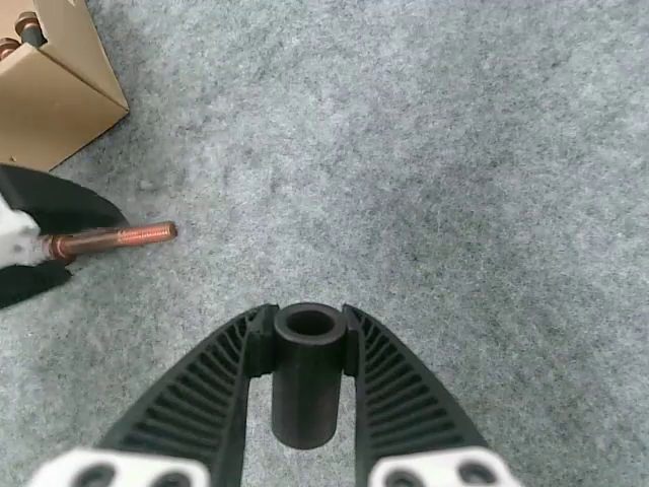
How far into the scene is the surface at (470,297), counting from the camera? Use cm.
20.2

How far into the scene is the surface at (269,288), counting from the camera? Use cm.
22.9

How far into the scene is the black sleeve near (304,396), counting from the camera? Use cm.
12.4

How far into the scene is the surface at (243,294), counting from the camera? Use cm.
23.2

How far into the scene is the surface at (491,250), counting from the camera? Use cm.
20.4

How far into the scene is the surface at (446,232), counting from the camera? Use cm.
21.1

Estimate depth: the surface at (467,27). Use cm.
22.9

